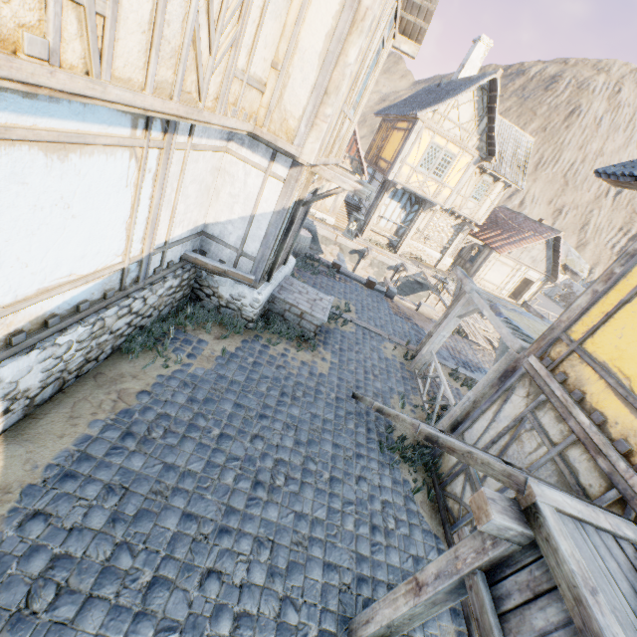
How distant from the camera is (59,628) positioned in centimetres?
292

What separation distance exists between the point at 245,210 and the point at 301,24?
3.15 m

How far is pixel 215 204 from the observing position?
266 inches

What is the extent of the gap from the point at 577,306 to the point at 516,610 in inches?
178

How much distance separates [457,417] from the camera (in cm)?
653

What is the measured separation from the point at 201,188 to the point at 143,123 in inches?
84.6

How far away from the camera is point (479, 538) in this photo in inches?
107

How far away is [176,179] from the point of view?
204 inches

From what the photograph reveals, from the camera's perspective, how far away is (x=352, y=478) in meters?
5.63

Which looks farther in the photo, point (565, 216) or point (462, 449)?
point (565, 216)

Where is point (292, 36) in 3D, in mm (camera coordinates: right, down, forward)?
(-396, -4239, 4785)

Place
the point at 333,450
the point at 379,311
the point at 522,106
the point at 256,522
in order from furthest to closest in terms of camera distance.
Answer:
the point at 522,106 → the point at 379,311 → the point at 333,450 → the point at 256,522

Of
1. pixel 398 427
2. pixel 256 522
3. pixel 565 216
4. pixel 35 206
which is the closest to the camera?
pixel 35 206

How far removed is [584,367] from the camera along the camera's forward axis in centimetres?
454

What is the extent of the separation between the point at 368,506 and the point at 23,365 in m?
5.26

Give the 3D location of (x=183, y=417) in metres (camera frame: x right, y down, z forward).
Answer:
(-2.18, 1.60, 5.15)

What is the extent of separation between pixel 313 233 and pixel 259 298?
1254 cm

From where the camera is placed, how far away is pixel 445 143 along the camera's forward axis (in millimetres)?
16828

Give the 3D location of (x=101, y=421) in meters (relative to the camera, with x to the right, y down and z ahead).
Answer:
(-3.10, 1.47, 4.54)

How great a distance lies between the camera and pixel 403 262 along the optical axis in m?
20.3

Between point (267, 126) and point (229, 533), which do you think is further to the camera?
point (267, 126)

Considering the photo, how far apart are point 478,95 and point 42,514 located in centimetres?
2102

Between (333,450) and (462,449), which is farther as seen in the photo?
(333,450)
